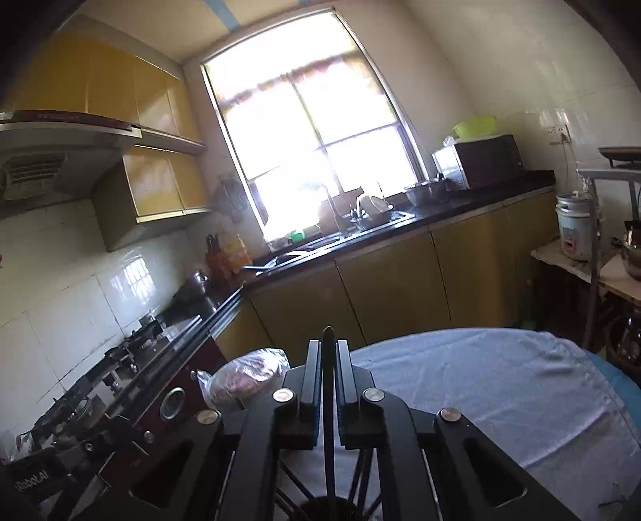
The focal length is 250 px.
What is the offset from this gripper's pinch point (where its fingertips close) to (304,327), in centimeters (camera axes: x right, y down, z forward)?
(-9.3, 17.3, 99.2)

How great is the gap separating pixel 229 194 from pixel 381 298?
3.890 feet

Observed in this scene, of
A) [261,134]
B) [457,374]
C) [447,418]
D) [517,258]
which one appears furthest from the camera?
[261,134]

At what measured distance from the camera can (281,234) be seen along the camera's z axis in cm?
163.5

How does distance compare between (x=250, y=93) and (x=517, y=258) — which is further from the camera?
(x=250, y=93)

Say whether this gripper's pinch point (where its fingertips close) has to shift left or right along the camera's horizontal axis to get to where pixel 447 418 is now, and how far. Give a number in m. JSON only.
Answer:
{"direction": "right", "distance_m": 0.038}

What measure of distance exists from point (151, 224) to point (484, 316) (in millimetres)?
1707

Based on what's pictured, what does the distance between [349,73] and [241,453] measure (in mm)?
1918

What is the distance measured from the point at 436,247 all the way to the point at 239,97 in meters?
1.654

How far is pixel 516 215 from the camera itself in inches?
34.09

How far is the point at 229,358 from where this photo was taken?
80.1 cm

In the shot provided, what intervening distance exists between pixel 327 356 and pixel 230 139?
1.793m

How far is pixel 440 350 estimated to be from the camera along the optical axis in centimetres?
46.6

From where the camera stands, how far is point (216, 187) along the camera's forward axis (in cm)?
148.4

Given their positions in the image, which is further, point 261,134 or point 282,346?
point 261,134

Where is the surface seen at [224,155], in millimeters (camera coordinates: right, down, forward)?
(-683, -869, 1425)

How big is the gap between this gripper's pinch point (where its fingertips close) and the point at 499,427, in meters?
0.325

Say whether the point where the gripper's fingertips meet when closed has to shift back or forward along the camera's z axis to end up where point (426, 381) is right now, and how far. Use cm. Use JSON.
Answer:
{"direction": "forward", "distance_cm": 27.6}

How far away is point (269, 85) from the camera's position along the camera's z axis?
129.8 cm

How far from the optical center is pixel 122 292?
0.923 metres

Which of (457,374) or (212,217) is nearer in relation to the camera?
(457,374)

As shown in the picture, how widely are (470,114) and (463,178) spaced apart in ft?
2.273

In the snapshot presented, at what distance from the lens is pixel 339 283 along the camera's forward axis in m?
1.049

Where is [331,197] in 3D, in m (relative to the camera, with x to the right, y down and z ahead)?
(0.039, -0.484, 1.355)

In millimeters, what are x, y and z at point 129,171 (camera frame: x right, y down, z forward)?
(-901, -510, 782)

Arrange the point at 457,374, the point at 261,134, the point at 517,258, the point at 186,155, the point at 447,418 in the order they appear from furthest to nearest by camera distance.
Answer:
the point at 261,134 → the point at 186,155 → the point at 517,258 → the point at 457,374 → the point at 447,418

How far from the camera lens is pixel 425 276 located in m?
1.008
